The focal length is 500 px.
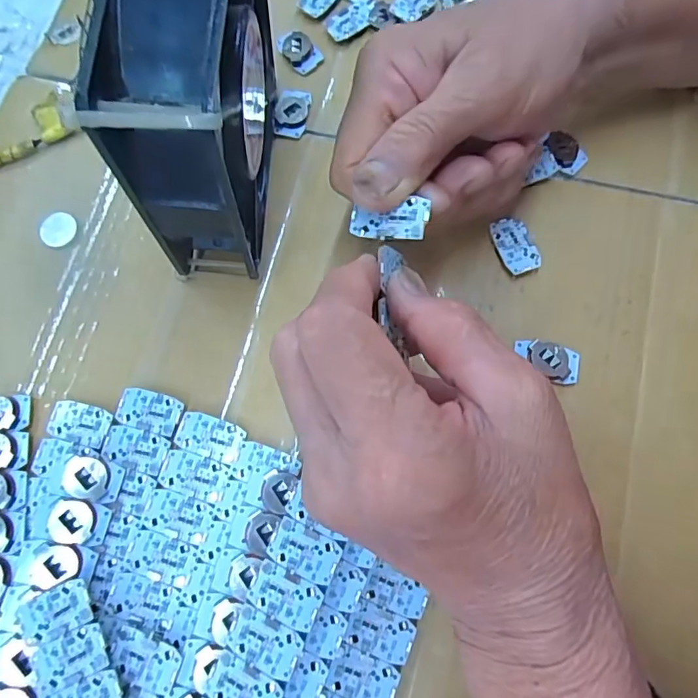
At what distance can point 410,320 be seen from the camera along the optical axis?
16.3cm

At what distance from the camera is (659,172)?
0.857 ft

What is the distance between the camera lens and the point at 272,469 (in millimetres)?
219

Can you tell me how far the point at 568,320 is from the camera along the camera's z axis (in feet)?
0.790

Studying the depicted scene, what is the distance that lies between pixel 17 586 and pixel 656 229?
33.8 cm

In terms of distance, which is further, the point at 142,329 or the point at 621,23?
the point at 142,329

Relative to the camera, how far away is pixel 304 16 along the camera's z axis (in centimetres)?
29.3

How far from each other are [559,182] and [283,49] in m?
0.172

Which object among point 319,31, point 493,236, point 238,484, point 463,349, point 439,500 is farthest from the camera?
point 319,31

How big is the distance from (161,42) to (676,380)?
24.8 centimetres

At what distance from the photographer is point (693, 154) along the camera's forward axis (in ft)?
0.865

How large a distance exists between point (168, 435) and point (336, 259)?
0.119 m

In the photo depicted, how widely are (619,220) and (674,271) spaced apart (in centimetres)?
3.6

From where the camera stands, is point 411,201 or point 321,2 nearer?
point 411,201

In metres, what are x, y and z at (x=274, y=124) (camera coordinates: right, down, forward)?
(-0.041, -0.123, 0.273)

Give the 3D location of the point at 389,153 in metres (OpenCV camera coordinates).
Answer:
(0.015, -0.073, 0.186)

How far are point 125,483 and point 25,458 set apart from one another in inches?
1.97

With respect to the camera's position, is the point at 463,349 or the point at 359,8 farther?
the point at 359,8

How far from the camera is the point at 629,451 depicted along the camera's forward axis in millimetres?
226

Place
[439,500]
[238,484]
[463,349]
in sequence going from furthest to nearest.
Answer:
[238,484], [463,349], [439,500]

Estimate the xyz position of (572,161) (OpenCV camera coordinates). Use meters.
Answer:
(0.117, -0.098, 0.260)

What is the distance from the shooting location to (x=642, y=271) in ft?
0.809

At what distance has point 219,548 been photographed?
0.214 m
